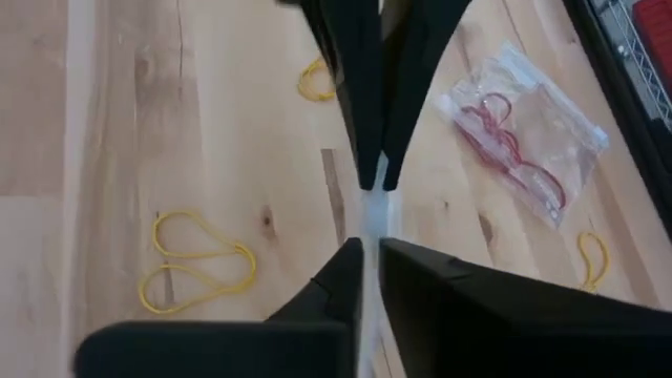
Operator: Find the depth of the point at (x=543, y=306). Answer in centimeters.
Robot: 5.0 cm
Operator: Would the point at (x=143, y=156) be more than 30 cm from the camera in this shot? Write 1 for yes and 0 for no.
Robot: 0
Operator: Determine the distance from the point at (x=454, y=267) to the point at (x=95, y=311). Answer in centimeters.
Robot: 22.4 cm
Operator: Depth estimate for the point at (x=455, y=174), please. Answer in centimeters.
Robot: 30.7 cm
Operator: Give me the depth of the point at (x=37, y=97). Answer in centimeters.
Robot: 23.3 cm
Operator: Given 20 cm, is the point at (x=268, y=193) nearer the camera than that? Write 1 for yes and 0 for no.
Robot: 0
